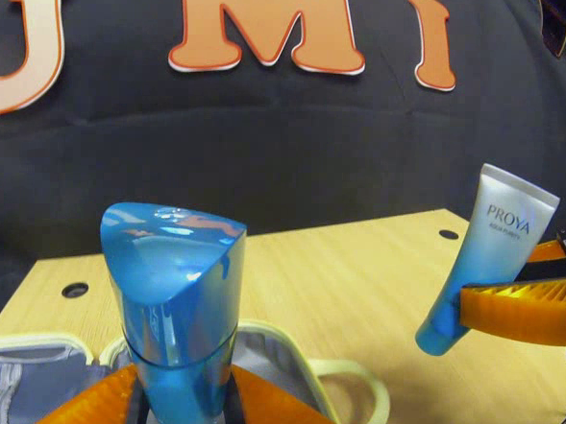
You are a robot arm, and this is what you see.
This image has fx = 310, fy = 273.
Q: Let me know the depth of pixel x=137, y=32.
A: Approximately 15.2 inches
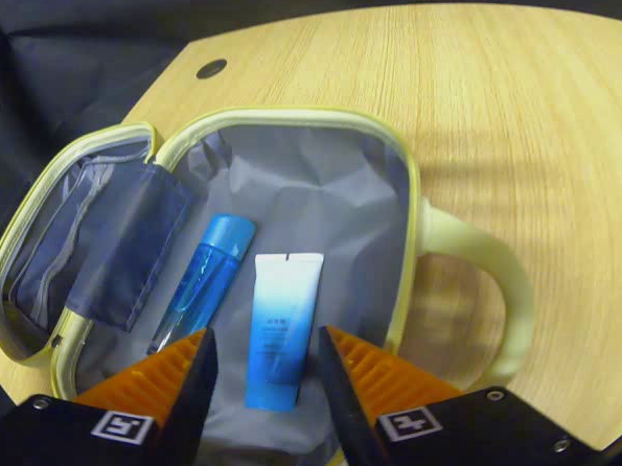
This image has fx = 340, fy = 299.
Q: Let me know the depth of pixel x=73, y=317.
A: Approximately 7.5 inches
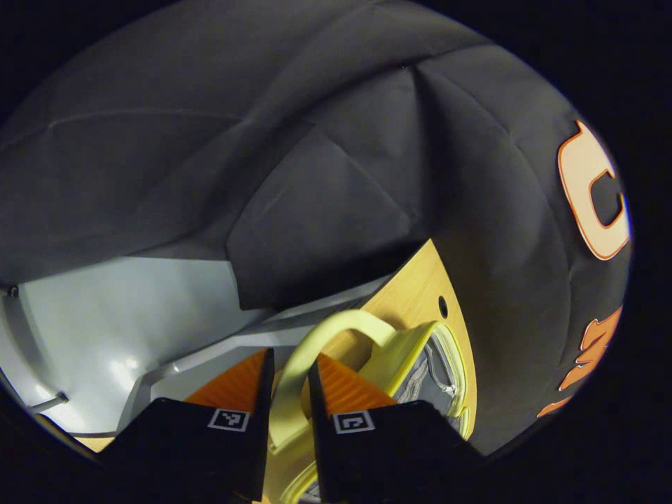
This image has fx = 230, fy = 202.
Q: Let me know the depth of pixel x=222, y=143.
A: Approximately 13.8 inches
